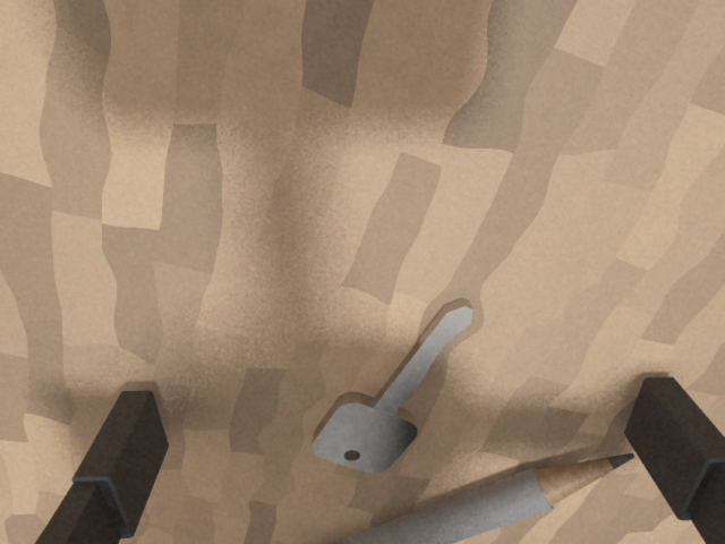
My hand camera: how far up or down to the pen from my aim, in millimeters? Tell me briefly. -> I'd say 28 millimeters down.
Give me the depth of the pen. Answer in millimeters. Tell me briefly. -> I'd estimate 120 millimeters.
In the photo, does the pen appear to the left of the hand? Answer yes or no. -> no
